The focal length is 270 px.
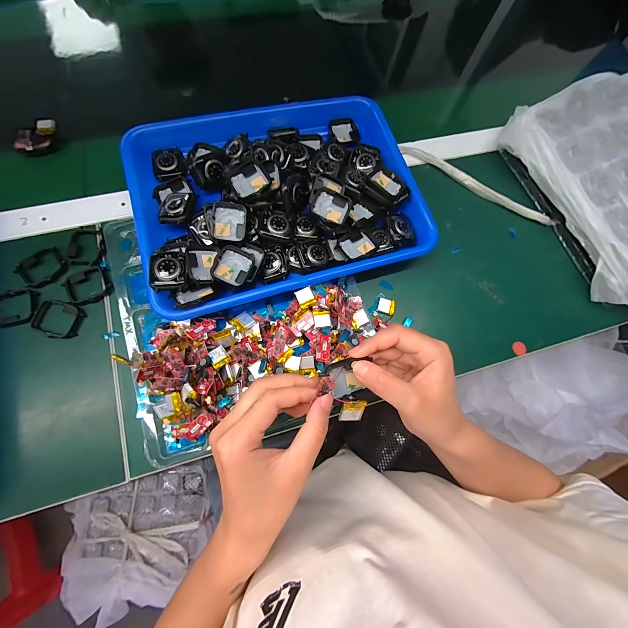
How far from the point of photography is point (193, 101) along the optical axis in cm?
87.6

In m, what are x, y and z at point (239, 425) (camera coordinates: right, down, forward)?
(-0.050, 0.076, 0.185)

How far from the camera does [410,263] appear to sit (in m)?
0.35

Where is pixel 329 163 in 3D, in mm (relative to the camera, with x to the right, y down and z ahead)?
(19, -185, 335)

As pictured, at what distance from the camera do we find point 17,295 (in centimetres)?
29.7

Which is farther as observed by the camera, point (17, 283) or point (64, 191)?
point (64, 191)

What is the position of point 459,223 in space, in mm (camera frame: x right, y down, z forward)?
(196, -122, 366)

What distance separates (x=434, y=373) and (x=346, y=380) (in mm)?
71

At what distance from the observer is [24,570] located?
2.689 ft

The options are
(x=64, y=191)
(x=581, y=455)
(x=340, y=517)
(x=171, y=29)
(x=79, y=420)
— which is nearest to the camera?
(x=340, y=517)

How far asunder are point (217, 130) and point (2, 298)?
12.40 inches

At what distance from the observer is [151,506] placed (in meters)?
0.69

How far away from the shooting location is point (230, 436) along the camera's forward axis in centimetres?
18.0

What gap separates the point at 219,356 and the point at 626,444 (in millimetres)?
736

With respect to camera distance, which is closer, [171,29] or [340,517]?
[340,517]

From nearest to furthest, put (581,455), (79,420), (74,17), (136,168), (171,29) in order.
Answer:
(79,420), (136,168), (581,455), (74,17), (171,29)

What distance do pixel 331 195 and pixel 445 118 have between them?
829 mm

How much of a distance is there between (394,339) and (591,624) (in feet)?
0.59

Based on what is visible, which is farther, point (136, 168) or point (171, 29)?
point (171, 29)

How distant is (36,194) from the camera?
3.954 feet

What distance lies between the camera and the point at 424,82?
1.40 metres

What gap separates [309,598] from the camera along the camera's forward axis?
176 mm

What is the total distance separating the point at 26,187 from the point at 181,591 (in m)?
1.66
